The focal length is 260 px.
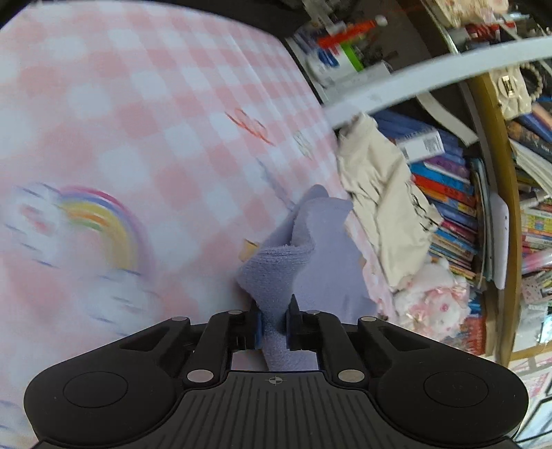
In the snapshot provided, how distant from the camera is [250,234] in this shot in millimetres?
193

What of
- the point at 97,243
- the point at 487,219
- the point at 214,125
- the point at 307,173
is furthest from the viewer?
the point at 487,219

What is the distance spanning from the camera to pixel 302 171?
291 mm

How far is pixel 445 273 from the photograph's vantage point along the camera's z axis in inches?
18.14

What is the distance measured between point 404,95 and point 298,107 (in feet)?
0.636

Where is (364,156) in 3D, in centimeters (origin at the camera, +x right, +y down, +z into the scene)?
(14.8, -13.7, 40.0)

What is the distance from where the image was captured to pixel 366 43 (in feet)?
1.508

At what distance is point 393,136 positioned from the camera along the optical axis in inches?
17.90

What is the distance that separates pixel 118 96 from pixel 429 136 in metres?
0.466

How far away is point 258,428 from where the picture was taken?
0.140ft

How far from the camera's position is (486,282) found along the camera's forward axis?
22.84 inches

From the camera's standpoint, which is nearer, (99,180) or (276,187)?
(99,180)

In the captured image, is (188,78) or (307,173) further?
(307,173)

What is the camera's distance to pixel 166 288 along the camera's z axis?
0.421 ft

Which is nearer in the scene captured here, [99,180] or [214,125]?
[99,180]

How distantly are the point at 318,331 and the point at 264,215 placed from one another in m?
0.132

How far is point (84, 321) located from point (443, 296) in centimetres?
56.5

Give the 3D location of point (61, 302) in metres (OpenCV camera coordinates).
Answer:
(-0.093, 0.028, 0.081)

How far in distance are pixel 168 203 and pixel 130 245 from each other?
3.6cm

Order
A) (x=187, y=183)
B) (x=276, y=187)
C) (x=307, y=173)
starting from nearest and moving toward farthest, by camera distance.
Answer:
(x=187, y=183), (x=276, y=187), (x=307, y=173)

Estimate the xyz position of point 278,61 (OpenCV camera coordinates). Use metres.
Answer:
(0.003, -0.275, 0.334)

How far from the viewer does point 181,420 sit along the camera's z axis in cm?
4.3

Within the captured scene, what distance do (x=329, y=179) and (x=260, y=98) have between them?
0.496 ft
